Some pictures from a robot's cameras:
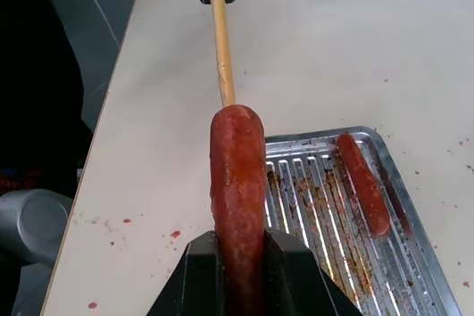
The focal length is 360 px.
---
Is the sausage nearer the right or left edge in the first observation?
Right.
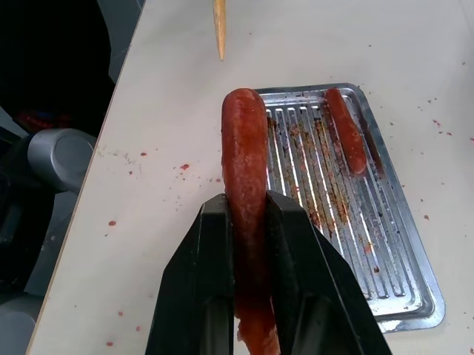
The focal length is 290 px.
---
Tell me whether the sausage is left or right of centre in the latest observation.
Right.
